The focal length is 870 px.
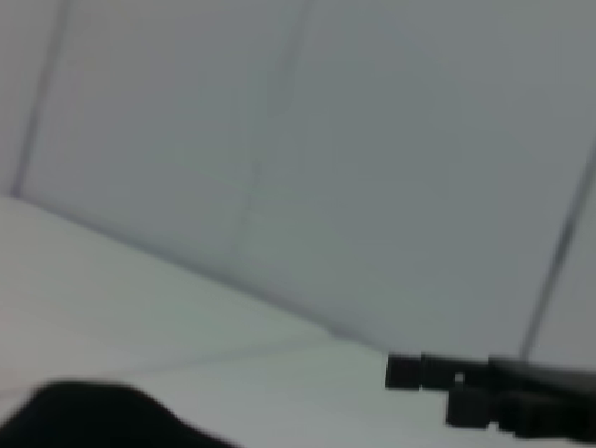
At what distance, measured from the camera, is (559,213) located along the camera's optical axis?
2.956 feet

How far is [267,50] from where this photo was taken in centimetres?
106.7

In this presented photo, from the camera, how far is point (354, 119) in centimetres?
101.1

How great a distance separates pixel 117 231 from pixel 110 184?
65 millimetres

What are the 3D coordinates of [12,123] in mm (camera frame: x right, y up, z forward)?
(-398, 140, 1198)

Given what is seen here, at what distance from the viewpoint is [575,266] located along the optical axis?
2.929 ft

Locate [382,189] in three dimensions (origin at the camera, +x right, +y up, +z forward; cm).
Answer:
(9.6, 4.0, 99.2)

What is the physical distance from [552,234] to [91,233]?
592 mm

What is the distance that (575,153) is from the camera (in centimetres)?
89.6

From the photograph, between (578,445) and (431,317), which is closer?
(578,445)

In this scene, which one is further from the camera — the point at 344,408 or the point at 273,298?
the point at 273,298

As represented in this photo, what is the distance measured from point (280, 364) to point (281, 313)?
0.689 ft

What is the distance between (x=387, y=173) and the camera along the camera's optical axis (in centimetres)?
99.0

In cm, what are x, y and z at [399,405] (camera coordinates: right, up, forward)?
(9.2, -16.5, 79.0)

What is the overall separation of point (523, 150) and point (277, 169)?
293 millimetres

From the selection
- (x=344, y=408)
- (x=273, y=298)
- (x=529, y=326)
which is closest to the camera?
(x=344, y=408)

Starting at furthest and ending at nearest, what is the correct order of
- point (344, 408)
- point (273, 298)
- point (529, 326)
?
point (273, 298) → point (529, 326) → point (344, 408)

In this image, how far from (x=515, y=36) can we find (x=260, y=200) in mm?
348

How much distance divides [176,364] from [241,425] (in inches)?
4.68

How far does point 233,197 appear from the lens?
3.556 ft

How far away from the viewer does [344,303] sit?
1.011m

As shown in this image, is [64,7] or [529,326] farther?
[64,7]

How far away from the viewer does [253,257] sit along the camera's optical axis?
1.069 meters
